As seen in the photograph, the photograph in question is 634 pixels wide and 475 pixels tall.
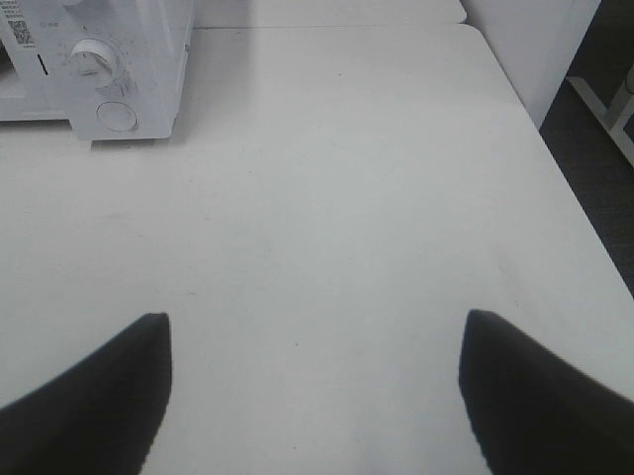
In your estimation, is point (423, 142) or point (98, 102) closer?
point (98, 102)

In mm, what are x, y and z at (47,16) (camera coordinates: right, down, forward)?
(-218, -164, 405)

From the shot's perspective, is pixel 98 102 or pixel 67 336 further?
pixel 98 102

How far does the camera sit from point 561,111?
6.227 feet

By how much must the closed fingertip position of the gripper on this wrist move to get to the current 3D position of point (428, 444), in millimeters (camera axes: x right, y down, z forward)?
(75, 120, 212)

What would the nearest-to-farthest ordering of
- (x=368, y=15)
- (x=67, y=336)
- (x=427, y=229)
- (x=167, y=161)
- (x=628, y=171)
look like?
(x=67, y=336)
(x=427, y=229)
(x=167, y=161)
(x=368, y=15)
(x=628, y=171)

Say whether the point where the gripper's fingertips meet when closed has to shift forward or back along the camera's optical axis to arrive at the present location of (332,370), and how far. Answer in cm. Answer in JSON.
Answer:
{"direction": "forward", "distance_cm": 24.5}

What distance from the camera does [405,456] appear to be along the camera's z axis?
1.074 feet

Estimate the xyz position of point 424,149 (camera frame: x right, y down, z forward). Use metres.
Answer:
(0.117, -0.073, 0.533)

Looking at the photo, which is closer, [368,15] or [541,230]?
[541,230]

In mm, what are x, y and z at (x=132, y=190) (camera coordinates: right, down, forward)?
(-179, -27, 484)

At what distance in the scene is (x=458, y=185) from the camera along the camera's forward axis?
49.8cm

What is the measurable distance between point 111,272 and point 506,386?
1.264 ft

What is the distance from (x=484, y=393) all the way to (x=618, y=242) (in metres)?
1.607

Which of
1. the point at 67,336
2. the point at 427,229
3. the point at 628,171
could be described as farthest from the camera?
the point at 628,171

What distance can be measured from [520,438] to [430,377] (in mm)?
284

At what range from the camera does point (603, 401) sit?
0.079m

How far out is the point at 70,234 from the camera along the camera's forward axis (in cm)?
44.7

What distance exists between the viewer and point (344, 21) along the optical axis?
0.716 meters

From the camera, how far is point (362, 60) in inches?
25.53

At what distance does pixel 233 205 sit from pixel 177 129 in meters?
0.135

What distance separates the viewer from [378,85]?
61.2 cm

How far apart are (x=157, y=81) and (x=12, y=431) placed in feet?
1.434

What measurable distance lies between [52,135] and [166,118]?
0.453 ft

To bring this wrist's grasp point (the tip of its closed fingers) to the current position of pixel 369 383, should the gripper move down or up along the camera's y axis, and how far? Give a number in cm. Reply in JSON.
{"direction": "down", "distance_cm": 8.9}

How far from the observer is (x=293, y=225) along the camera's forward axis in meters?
0.458

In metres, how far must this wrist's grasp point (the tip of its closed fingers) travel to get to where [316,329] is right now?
0.273
